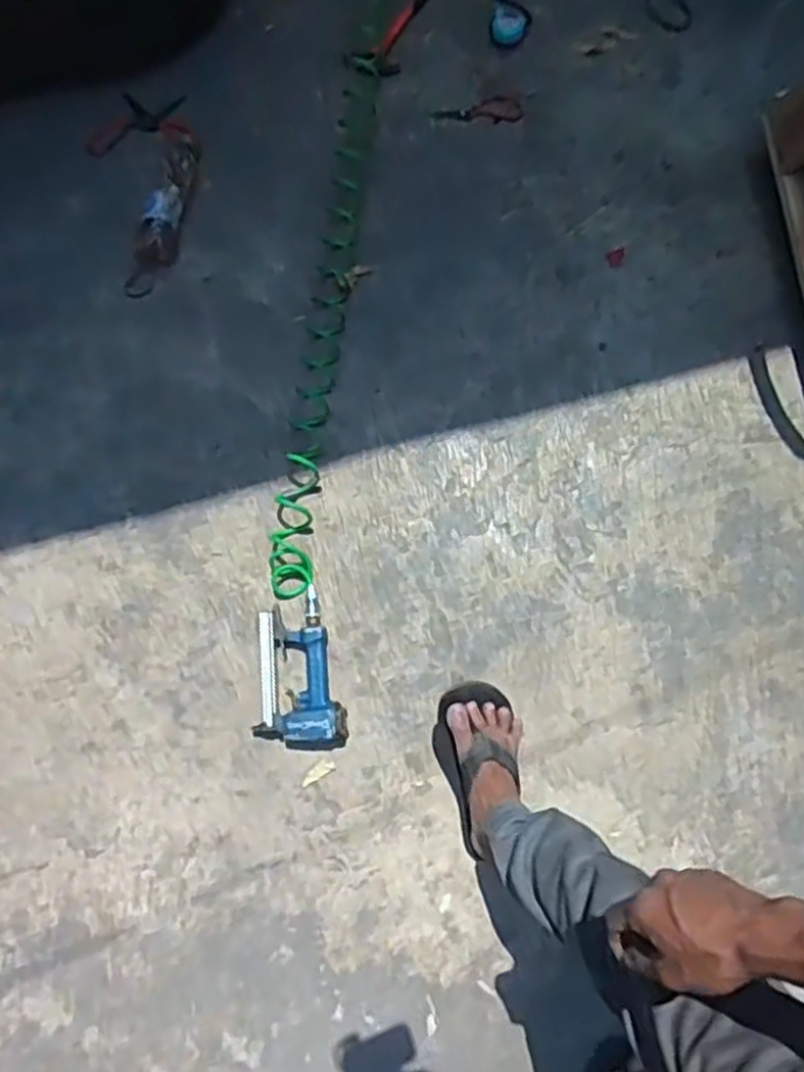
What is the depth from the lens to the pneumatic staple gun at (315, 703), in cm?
116.0
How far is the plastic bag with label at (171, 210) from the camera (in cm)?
133.3
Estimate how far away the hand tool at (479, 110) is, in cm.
138.3
